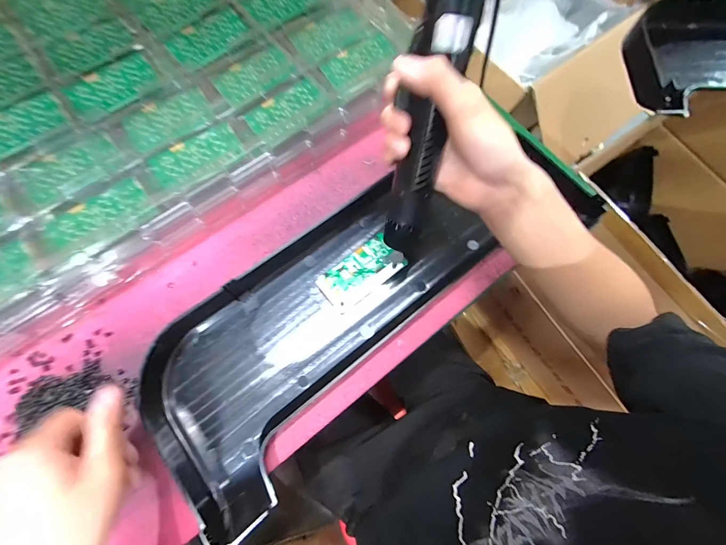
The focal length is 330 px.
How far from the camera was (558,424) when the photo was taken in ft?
1.13

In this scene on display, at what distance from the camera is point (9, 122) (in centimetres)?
35.8

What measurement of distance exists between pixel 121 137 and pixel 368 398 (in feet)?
1.77

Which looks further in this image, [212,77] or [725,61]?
[725,61]

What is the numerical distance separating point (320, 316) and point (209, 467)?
0.17 m

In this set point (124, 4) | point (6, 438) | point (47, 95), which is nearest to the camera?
point (6, 438)

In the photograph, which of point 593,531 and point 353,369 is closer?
point 593,531

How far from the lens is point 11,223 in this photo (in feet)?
1.08

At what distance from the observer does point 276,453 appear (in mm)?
320

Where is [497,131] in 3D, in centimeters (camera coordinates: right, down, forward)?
(9.3, -9.7, 23.2)

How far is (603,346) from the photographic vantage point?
0.32 metres

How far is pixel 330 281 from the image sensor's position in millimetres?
366

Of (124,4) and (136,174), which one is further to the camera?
(124,4)

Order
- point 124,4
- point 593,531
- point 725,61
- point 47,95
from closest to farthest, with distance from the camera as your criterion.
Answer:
1. point 593,531
2. point 47,95
3. point 124,4
4. point 725,61

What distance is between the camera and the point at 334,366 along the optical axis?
13.54 inches

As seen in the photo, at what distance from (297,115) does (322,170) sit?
0.07 metres

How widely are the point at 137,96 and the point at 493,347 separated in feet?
2.93

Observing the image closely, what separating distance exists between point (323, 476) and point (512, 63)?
1219mm

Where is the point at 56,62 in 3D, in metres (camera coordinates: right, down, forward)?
(-0.358, -0.246, 0.391)

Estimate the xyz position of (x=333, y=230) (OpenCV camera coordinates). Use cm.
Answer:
(-3.4, -4.9, 38.9)

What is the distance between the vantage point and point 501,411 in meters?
0.43

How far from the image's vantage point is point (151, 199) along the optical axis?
354mm

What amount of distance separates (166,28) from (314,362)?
444 mm
